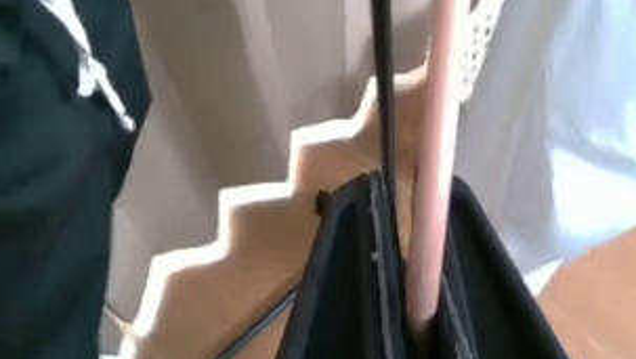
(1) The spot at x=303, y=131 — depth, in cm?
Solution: 145.9 centimeters
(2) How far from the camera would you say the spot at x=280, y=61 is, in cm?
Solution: 127.3 centimeters
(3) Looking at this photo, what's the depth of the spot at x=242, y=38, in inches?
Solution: 41.9 inches
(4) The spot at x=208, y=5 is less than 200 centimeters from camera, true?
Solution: yes
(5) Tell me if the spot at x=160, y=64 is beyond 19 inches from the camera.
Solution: yes
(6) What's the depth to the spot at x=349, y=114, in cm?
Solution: 145.4 centimeters
